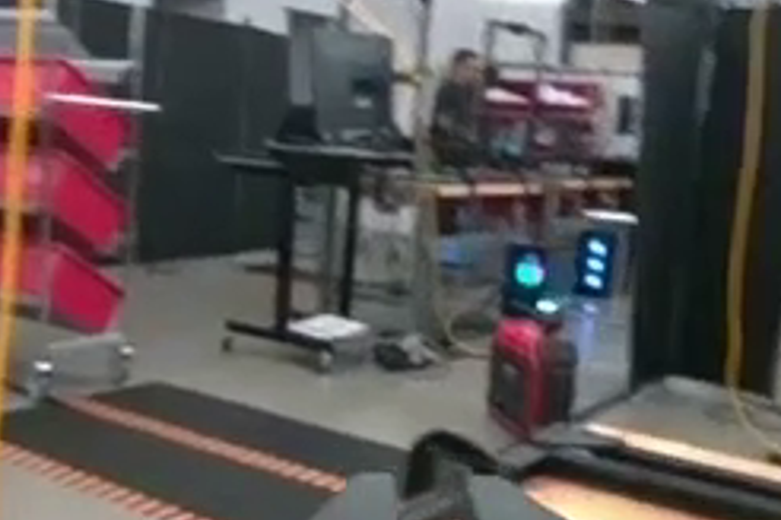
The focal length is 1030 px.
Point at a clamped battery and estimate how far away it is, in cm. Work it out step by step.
Position in the image: (531, 359)
Endpoints: (489, 366), (572, 371)
Apparent span = sqrt((572 - 489)^2 + (371 - 366)^2) = 83 px
Real span ≈ 30.4 cm
Distance = focal length * real span / apparent span = 1030 * 30.4 / 83 = 377.3 cm
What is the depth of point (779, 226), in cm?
396.4
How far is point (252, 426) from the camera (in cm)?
357.2
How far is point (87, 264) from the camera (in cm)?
384.6
